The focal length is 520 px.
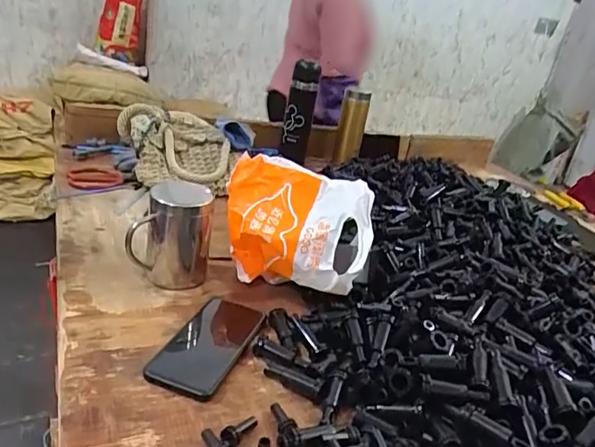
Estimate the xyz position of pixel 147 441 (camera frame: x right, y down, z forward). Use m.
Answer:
(-0.128, 0.187, 0.446)

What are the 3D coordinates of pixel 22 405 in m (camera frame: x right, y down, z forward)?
(-0.696, 0.460, 1.316)

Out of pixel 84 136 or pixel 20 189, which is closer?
pixel 84 136

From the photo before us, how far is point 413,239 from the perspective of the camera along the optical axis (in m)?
0.81

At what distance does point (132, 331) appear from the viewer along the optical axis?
0.57 meters

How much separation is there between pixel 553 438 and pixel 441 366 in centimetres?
11.1

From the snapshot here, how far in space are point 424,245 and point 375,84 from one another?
7.157 ft

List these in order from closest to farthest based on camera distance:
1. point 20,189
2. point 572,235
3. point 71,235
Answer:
point 71,235
point 572,235
point 20,189

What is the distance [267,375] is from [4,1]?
2218 mm

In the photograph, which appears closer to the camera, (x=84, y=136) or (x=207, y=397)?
(x=207, y=397)

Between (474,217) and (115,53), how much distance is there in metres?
1.97

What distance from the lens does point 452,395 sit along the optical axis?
500 millimetres

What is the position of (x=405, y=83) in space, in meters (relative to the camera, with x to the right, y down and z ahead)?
(0.590, -0.765, 2.840)

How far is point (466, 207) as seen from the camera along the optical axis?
0.91 m

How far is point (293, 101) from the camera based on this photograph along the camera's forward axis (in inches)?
43.59

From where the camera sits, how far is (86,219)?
2.615ft

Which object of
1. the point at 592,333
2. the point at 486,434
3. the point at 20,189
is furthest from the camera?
the point at 20,189

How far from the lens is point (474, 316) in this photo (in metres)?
0.62

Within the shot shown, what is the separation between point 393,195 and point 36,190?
1.59 meters

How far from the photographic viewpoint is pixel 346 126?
3.899 ft

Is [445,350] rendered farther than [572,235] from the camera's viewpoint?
No

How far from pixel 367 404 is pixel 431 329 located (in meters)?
0.11

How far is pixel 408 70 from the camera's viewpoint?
281.6 centimetres
